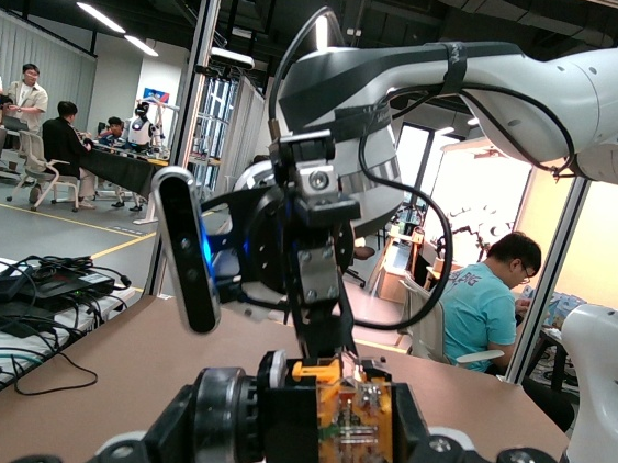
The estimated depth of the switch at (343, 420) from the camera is 5.3 inches.
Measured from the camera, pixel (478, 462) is 4.3 inches away.
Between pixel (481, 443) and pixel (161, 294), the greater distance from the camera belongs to pixel (161, 294).
